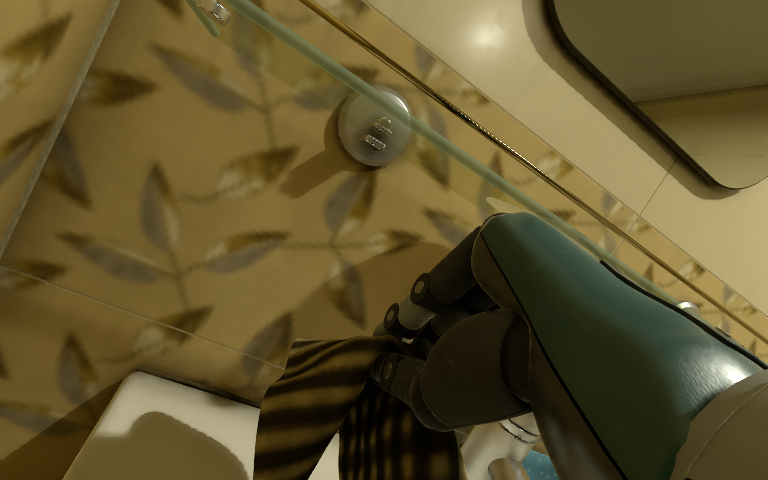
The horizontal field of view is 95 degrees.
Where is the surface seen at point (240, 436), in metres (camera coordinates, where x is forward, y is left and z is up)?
(0.286, 0.115, -0.157)

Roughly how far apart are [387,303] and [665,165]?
1.061ft

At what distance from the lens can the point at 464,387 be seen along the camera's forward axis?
0.099 m

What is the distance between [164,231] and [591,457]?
29.9 centimetres

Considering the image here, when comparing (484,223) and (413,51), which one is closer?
(484,223)

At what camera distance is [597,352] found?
0.071 metres

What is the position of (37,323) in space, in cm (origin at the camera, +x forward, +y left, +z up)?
(27.1, 26.3, -6.3)

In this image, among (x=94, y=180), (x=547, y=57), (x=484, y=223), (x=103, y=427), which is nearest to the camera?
(x=484, y=223)

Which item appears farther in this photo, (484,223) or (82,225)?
(82,225)

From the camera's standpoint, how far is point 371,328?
0.338 metres

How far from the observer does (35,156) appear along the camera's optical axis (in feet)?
0.784

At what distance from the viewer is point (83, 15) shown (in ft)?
0.705

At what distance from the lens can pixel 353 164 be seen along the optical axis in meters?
0.297

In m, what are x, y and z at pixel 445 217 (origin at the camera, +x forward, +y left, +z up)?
(0.328, -0.057, 0.021)

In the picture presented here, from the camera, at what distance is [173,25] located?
24.5 centimetres

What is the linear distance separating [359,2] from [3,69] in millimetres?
216

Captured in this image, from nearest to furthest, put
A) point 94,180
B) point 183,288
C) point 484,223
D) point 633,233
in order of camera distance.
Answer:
point 484,223
point 94,180
point 183,288
point 633,233

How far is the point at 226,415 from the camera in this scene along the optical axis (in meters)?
0.297

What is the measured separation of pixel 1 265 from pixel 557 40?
1.546ft

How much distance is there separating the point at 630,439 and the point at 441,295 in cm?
9.8

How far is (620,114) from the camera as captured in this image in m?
0.344

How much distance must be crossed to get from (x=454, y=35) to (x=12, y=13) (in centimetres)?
27.0
